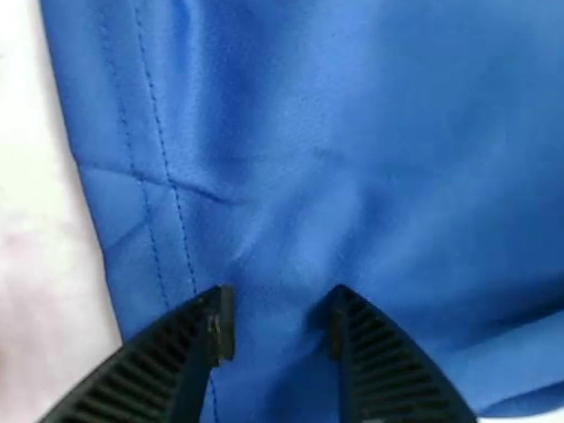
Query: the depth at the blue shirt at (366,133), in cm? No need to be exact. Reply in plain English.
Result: The blue shirt at (366,133) lies at roughly 12 cm from the camera.
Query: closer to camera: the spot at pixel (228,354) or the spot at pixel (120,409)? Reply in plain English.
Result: The spot at pixel (228,354) and the spot at pixel (120,409) differ in depth, and the closer of them is the spot at pixel (120,409).
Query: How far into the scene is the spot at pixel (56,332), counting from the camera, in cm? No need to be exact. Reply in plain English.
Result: By my estimate, the spot at pixel (56,332) is 13 cm from the camera.
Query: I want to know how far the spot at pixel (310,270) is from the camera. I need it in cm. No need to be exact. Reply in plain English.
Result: The spot at pixel (310,270) lies at roughly 12 cm from the camera.
